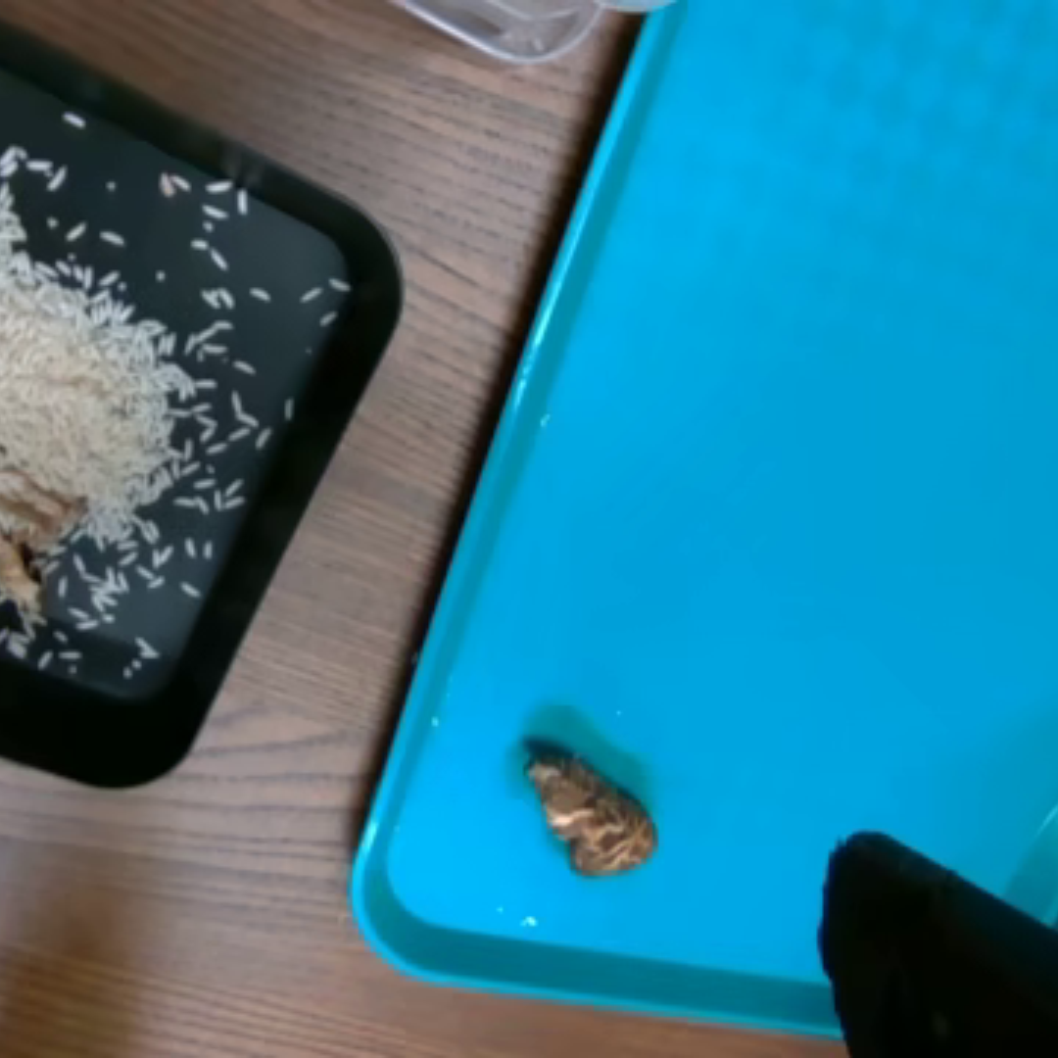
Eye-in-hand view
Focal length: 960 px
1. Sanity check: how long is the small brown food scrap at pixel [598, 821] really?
47 millimeters
